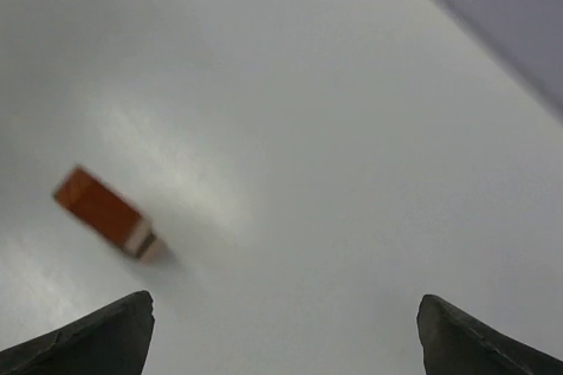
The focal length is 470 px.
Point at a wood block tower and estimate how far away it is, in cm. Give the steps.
Location: (107, 213)
Endpoints: (98, 234), (124, 200)
Size in pixels = √((124 − 98)² + (234 − 200)²) = 43 px
Physical size ≈ 3.1 cm
Depth = focal length × physical size ÷ size in pixels = 470 × 3.1 ÷ 43 = 33.9 cm
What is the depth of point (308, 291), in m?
0.434
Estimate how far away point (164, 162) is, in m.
0.441
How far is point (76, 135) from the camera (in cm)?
43.8
